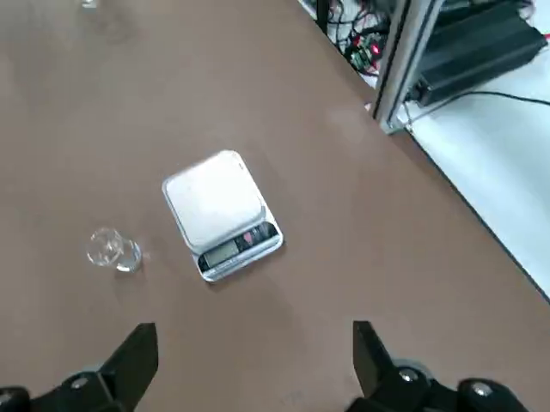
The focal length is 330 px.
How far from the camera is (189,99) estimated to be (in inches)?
27.37

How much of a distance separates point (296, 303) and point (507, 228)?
370 mm

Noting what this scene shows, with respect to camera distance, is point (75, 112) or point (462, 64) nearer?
point (462, 64)

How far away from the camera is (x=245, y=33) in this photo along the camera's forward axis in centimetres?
75.0

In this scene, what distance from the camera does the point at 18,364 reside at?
1.737 feet

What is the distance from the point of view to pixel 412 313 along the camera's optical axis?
50.5cm

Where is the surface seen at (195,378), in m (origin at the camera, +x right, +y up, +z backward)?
(-0.122, -0.258, -0.499)

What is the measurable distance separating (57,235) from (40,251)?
0.04 m

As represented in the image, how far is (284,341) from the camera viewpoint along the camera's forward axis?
0.51 metres

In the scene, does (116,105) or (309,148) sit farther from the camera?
(116,105)

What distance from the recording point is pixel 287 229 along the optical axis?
1.874 ft

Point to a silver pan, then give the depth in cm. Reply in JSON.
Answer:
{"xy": [221, 213], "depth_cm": 55.4}

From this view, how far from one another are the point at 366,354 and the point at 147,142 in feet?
2.12

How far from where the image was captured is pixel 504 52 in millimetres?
603

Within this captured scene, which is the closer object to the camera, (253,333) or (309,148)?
(253,333)

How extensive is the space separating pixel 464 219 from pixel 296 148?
1.035 feet

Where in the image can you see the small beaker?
[113, 249]

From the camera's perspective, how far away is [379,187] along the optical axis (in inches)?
22.99

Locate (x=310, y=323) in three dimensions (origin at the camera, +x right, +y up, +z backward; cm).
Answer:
(5.3, -17.9, -51.3)
